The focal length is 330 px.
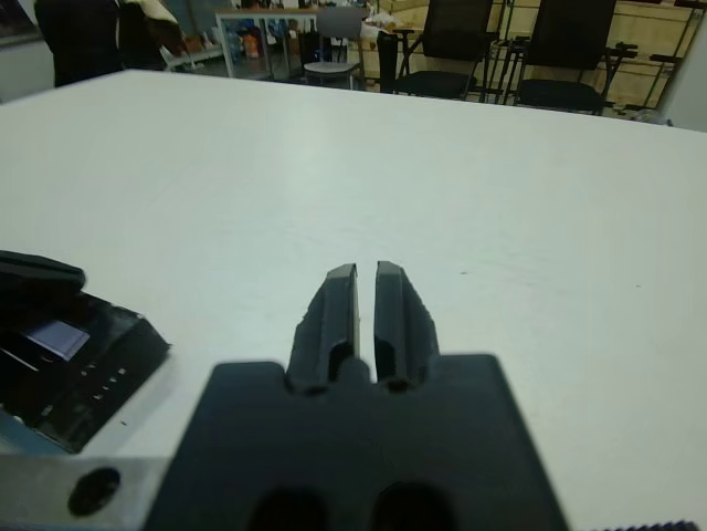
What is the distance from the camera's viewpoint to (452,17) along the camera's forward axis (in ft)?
6.911

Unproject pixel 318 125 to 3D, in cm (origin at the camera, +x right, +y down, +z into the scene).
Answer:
(-6.0, -20.8, 43.1)

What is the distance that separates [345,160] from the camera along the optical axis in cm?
34.6

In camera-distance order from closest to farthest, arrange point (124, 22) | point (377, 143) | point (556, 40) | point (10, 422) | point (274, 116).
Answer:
1. point (10, 422)
2. point (377, 143)
3. point (274, 116)
4. point (124, 22)
5. point (556, 40)

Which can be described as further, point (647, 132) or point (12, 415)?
point (647, 132)

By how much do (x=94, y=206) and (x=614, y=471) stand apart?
0.390 metres

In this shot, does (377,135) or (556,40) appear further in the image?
(556,40)

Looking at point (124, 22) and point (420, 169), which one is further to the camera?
point (124, 22)

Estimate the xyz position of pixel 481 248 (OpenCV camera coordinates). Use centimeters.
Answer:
(8.2, -2.5, 23.2)

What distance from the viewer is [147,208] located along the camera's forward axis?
0.906 feet

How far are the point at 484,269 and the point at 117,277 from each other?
23.9cm

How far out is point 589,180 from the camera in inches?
12.13

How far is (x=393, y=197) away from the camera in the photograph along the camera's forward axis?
287 millimetres

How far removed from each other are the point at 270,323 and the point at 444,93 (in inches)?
90.56

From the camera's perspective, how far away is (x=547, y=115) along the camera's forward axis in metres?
0.454

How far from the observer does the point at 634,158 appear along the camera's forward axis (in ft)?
1.136

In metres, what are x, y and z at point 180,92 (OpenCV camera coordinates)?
(-0.326, -0.339, 0.576)

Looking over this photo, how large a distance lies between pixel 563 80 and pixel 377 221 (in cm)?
255.5

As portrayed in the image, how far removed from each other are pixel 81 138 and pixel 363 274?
1.480ft

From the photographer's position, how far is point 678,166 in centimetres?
33.3

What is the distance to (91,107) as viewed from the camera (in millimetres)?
517

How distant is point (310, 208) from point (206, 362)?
0.154m

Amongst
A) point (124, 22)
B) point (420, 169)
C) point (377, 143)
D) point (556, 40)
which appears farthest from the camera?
point (556, 40)
